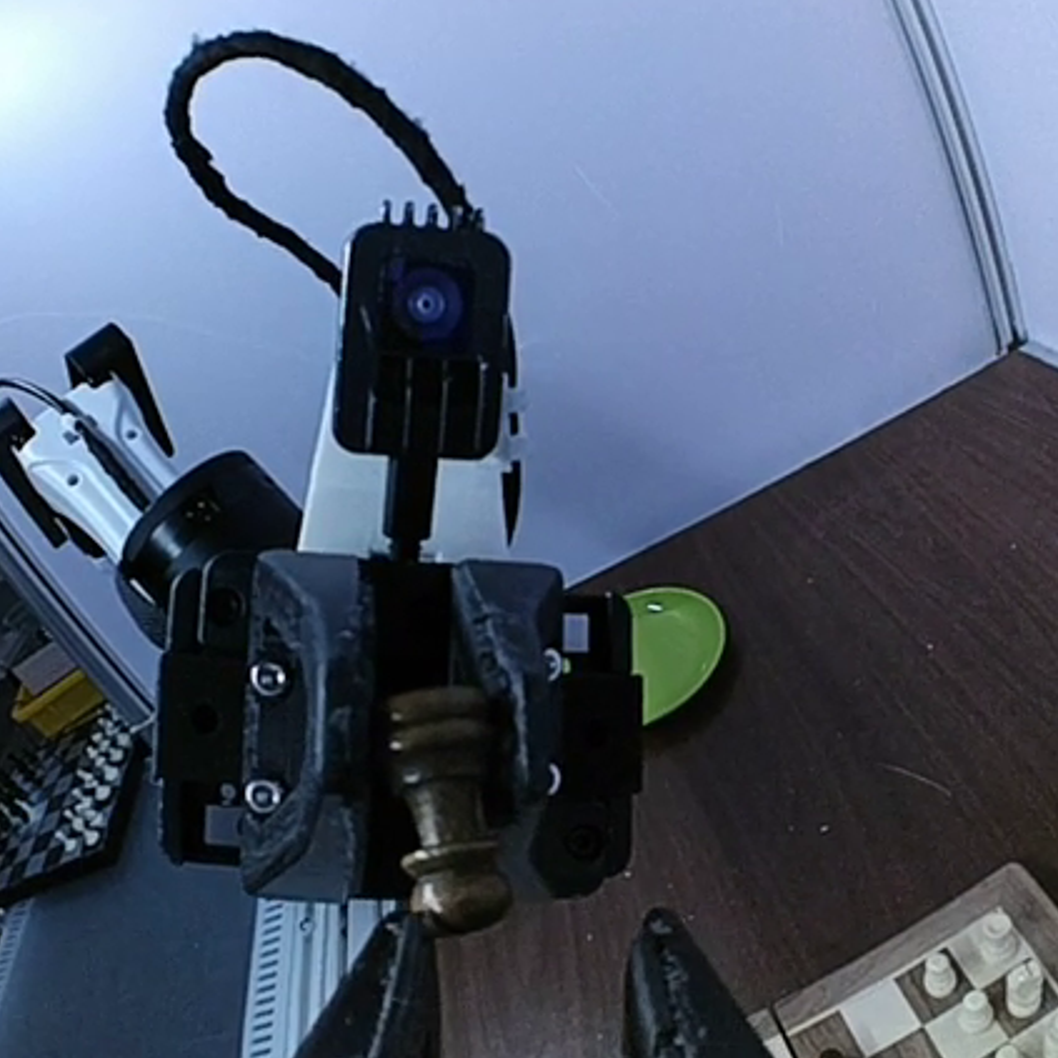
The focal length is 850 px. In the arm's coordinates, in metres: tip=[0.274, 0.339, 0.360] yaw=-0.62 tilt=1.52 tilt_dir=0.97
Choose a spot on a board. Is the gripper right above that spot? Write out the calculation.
Board: pixel (871, 1011)
Going straight down, the gripper lands at: (529, 946)
Gap right in the picture ≈ 0.034 m
Gap up in the picture ≈ 0.123 m (measured parallel to the ground, though from here the point appears below the landing spot)
Picture right, in the arm's axes = (cos(yaw), sin(yaw)) = (cos(-0.62), sin(-0.62)) = (0.814, -0.581)
Picture up, in the arm's axes = (-sin(yaw), cos(yaw)) = (0.581, 0.814)
Move = gap right · picture right + gap up · picture up = 0.034 · (0.814, -0.581) + 0.123 · (0.581, 0.814) = (0.099, 0.080) m
New position = tip + move = (0.274, 0.339) + (0.099, 0.080) = (0.373, 0.419) m
Length of the move = √(0.099² + 0.080²) = 0.127 m
Lined up (within 0.02 m)? 0.127 ≥ 0.02, so no
